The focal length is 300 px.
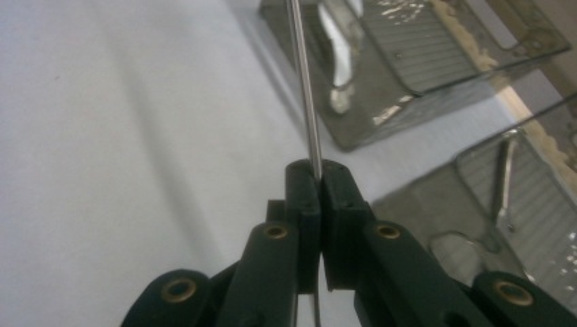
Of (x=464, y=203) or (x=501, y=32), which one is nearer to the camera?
(x=464, y=203)

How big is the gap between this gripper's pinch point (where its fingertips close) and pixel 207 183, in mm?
86

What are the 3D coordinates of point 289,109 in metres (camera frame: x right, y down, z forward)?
(0.001, -0.040, 0.223)

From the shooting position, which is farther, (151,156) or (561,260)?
(561,260)

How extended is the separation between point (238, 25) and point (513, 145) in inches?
11.84

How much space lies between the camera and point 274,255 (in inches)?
2.41

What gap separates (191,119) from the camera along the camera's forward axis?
0.622 feet

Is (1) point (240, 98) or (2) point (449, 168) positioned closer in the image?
(2) point (449, 168)

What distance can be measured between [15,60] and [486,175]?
0.363 m

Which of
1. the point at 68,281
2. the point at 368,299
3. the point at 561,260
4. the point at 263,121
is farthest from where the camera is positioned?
the point at 561,260

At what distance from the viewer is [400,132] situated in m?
0.258

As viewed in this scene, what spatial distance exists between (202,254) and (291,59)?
0.524ft

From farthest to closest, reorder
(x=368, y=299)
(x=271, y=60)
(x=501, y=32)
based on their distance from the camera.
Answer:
(x=501, y=32), (x=271, y=60), (x=368, y=299)

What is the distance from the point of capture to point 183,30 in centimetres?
21.6

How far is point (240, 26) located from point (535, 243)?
32.0 centimetres

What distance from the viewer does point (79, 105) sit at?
0.549 ft

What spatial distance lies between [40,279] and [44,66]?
118 mm

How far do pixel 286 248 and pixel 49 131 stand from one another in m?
0.161

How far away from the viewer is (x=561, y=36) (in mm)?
288

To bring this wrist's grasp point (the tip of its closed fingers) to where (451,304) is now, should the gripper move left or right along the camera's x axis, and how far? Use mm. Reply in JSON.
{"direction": "right", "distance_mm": 18}

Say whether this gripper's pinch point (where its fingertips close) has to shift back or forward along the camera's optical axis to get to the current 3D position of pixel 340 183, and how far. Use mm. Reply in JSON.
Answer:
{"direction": "back", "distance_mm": 27}

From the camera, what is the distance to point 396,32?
0.318 m

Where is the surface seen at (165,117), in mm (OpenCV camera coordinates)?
(-76, -28, 184)

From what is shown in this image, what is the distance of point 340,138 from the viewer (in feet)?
0.707

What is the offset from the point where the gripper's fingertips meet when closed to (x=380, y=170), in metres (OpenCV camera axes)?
(0.063, -0.001, 0.119)

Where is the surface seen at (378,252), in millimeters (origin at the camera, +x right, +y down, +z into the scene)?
(19, 19, 62)

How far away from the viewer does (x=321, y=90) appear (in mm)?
215
